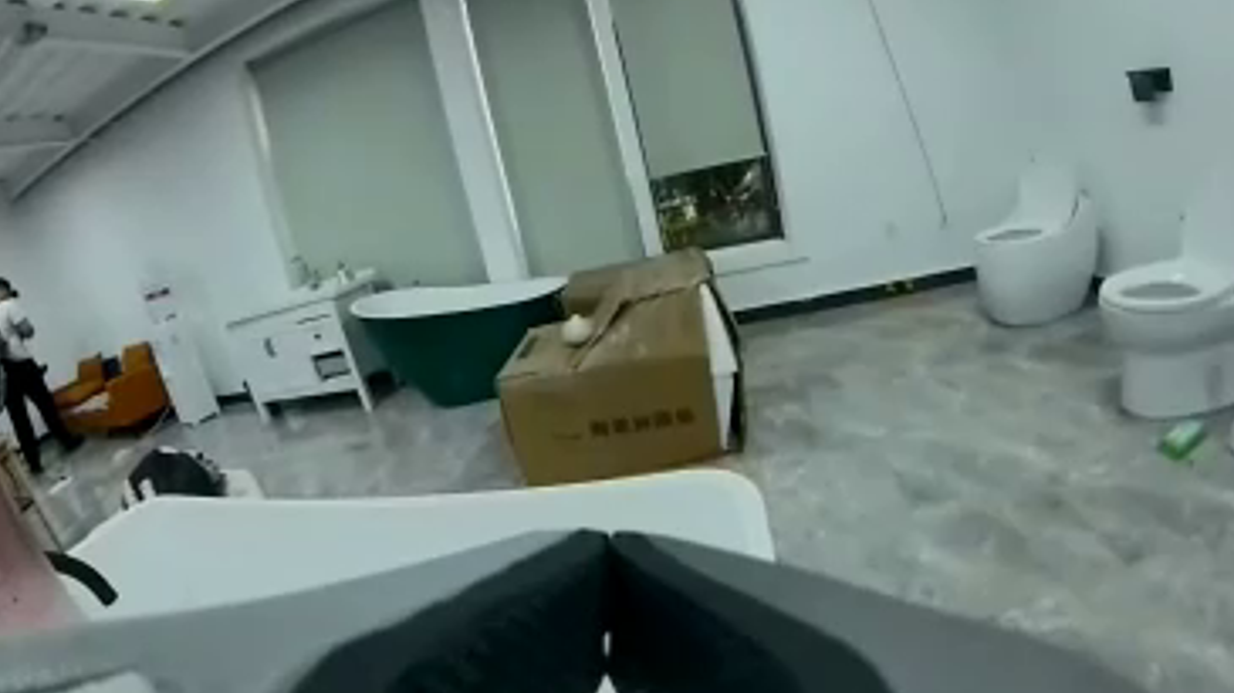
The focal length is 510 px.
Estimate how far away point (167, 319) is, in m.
3.333
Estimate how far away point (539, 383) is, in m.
1.695
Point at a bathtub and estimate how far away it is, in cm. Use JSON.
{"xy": [458, 349], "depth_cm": 263.3}
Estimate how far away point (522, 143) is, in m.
3.174
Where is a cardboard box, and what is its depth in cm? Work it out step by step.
Position in the image: (617, 387)
Edge pixels: (500, 386), (734, 352)
Span in the image = √((734 - 500)² + (386 - 352)²) = 236 px
Physical span ≈ 79.8 cm
Depth = focal length × physical span / span in the image = 510 × 79.8 / 236 = 172.4 cm
